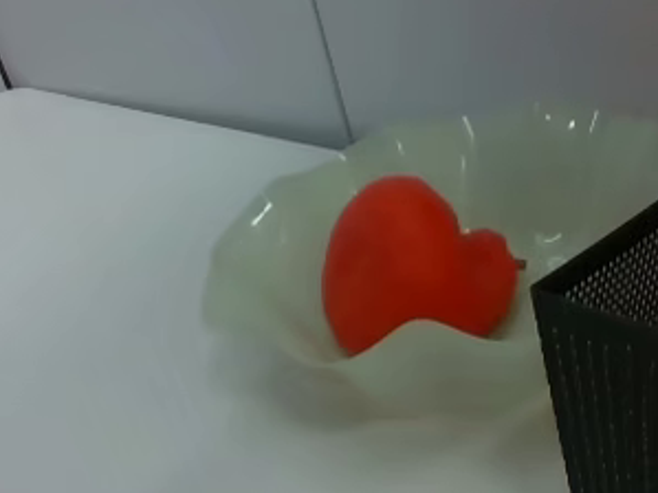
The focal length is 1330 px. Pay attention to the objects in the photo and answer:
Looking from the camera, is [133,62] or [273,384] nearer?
[273,384]

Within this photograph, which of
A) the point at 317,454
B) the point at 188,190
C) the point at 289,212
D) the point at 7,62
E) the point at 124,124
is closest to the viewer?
the point at 317,454

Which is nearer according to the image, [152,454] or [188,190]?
[152,454]

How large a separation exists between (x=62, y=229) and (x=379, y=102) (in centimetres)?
20.4

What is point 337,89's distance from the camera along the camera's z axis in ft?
2.60

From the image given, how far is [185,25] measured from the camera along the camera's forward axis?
0.87 metres

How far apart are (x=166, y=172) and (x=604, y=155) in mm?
328

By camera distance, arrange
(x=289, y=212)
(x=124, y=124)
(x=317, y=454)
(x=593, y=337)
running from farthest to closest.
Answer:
(x=124, y=124) → (x=289, y=212) → (x=317, y=454) → (x=593, y=337)

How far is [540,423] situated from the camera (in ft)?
1.67

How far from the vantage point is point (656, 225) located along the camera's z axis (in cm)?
41.2

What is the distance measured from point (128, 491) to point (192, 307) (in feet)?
0.49

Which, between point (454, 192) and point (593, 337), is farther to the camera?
point (454, 192)

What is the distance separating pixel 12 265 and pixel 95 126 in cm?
20.3

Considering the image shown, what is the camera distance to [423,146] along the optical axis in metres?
0.65

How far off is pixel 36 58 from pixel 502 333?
584mm

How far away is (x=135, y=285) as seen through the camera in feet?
2.33

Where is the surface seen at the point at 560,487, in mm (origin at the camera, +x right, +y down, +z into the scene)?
(83, 87, 473)

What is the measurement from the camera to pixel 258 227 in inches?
24.33

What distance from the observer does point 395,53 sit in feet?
2.43

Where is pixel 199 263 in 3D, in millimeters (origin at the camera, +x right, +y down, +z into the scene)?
(-69, 9, 713)

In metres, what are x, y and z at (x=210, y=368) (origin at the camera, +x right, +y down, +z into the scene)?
(-0.055, 0.056, 0.613)

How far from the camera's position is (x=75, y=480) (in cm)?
55.7

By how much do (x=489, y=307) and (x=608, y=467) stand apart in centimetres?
17.0
